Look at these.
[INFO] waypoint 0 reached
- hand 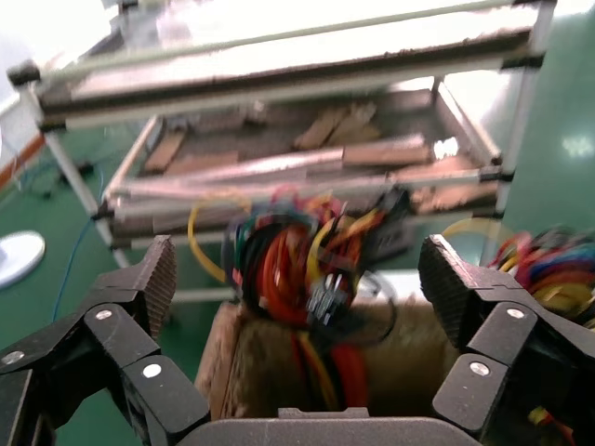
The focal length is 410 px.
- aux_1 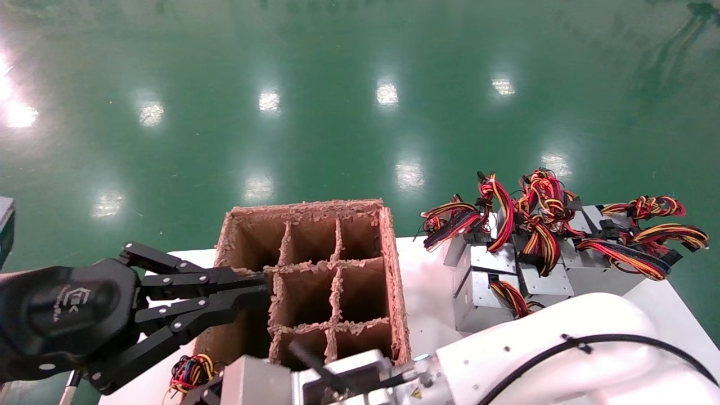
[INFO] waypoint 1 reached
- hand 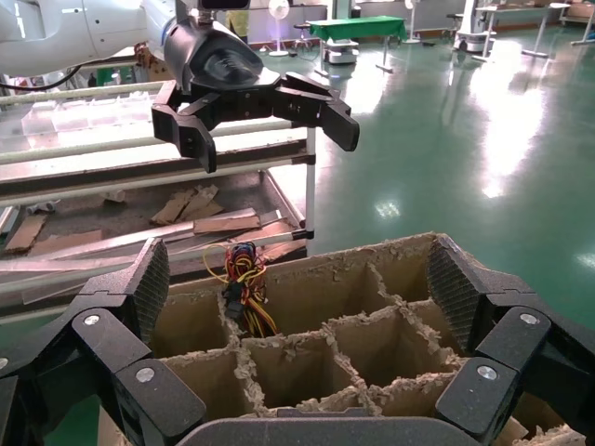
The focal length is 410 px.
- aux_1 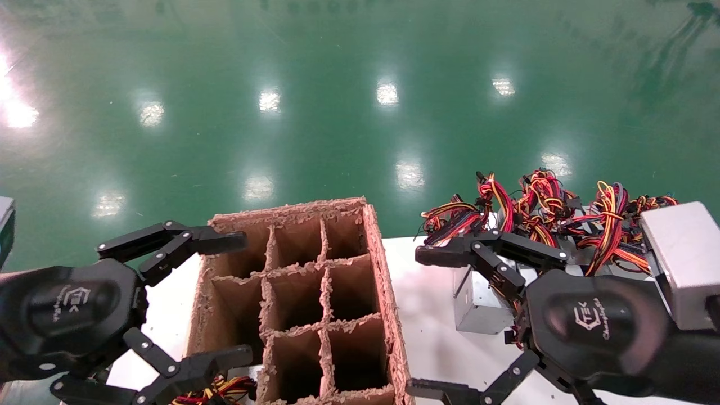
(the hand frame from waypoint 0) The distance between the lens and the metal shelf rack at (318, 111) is 5 feet.
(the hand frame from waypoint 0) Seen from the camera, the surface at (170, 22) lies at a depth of 4 feet.
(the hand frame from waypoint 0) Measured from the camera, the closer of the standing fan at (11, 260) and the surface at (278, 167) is the surface at (278, 167).
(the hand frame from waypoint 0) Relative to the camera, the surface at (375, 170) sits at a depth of 4 feet.
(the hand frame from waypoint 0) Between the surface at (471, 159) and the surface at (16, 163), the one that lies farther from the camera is the surface at (16, 163).
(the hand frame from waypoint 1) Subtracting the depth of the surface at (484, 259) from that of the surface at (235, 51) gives -6 feet.
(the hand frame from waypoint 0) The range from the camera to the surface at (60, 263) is 6 feet.
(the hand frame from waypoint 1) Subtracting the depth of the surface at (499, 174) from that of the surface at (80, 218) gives -5 feet.
